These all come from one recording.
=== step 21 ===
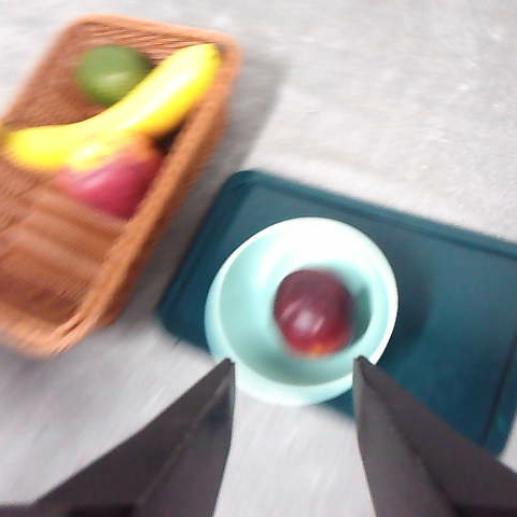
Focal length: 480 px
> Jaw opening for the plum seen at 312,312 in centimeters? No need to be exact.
5
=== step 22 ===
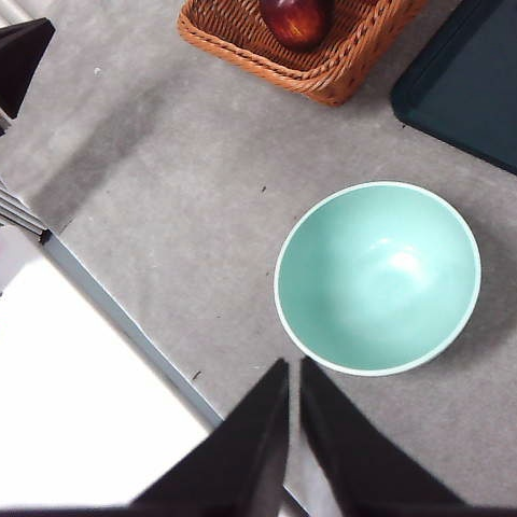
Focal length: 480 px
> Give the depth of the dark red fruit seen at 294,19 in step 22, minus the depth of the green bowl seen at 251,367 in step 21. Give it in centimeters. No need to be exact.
8
